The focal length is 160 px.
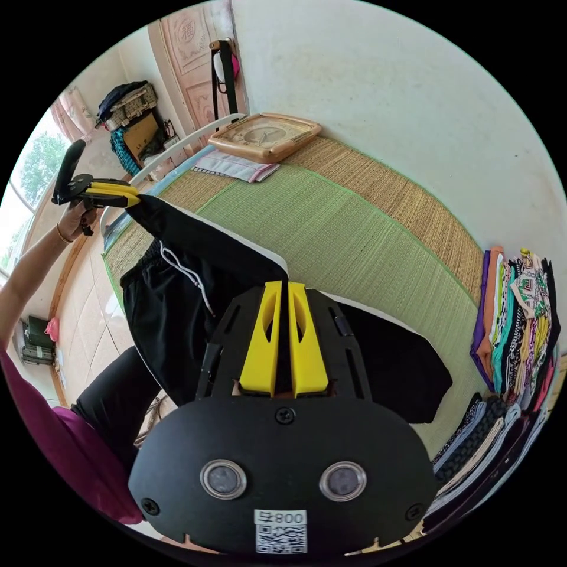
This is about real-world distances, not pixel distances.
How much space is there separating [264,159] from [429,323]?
2.746 feet

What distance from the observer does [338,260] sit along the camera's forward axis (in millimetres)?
467

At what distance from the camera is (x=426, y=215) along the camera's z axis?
50.2cm

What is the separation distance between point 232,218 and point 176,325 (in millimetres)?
385

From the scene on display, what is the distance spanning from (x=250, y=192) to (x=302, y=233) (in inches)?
10.72

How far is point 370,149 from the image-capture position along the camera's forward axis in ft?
1.864

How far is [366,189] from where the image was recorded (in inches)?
21.15

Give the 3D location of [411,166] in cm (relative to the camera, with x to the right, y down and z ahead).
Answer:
(58.1, -55.9, 50.2)

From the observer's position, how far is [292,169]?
57.6 centimetres

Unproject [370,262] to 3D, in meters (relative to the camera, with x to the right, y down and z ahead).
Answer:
(0.257, -0.078, 0.461)

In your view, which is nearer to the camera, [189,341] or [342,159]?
[189,341]

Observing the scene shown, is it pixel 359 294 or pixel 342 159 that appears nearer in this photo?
pixel 359 294

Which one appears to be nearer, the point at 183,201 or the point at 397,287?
the point at 397,287

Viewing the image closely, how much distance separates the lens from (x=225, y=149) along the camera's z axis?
1.886ft

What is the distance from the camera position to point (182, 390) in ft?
1.175

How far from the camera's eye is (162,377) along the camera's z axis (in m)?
0.357

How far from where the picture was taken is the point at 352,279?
45.0 cm

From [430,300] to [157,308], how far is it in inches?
34.11

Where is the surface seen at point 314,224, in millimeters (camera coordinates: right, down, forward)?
(91, -202, 500)

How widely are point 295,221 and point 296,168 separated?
28.6 cm

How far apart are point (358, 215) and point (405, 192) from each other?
1.028ft
